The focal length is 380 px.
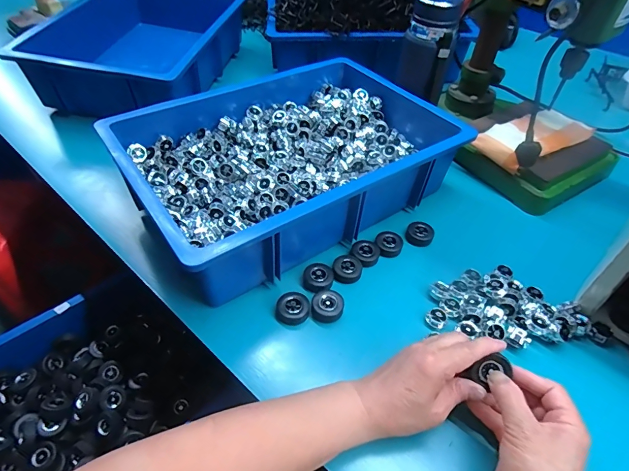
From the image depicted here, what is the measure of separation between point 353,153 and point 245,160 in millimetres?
174

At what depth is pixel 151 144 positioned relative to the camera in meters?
0.59

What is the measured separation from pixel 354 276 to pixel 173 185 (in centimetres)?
29.5

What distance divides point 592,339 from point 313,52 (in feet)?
2.43

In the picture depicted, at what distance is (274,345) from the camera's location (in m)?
0.52

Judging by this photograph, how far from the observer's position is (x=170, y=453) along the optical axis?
0.29 m

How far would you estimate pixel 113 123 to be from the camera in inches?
21.33

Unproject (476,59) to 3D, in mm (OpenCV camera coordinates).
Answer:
(304, -330, 716)

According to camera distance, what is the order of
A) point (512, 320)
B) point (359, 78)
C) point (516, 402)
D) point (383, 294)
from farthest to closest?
point (359, 78), point (383, 294), point (512, 320), point (516, 402)

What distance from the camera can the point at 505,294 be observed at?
1.514 feet

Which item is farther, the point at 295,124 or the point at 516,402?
the point at 295,124

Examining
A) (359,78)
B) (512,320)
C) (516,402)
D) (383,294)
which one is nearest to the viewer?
(516,402)

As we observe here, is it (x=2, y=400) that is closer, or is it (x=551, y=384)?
(x=551, y=384)

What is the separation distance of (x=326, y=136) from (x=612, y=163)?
1.695 feet

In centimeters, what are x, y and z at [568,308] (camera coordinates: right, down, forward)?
(30.7, 8.8, 46.3)

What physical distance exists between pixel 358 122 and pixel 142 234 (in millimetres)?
399

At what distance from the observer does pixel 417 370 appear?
0.33 metres

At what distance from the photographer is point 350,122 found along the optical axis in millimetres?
666

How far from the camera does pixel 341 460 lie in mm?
346

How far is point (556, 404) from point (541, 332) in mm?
121

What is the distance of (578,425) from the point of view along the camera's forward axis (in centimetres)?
31.1

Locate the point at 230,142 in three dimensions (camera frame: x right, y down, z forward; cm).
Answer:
(-13.8, -15.3, 62.9)

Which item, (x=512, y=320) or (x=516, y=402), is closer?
(x=516, y=402)
